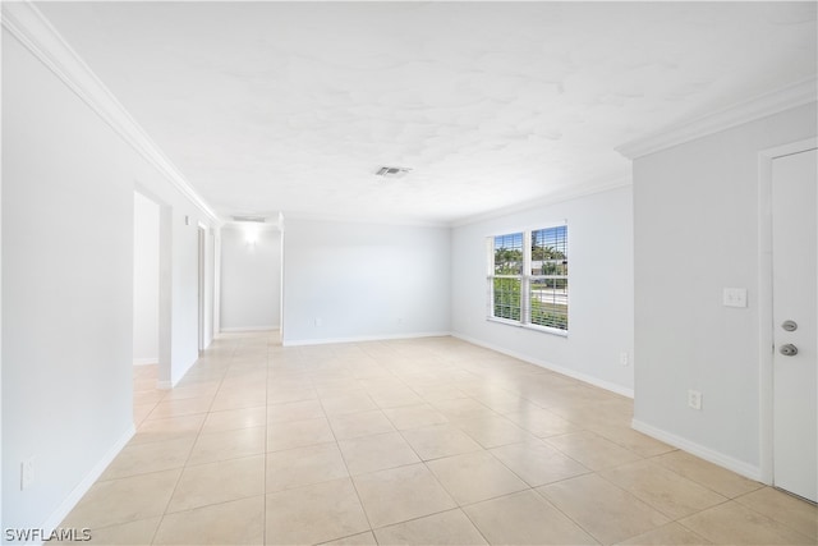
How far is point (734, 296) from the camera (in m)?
2.424
